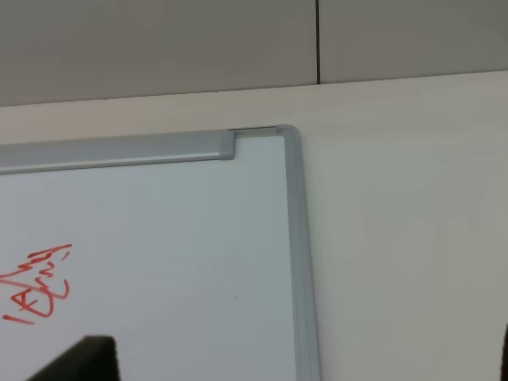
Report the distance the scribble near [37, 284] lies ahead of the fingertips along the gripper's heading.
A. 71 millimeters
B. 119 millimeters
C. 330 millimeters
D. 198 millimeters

C

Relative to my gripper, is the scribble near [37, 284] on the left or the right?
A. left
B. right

A

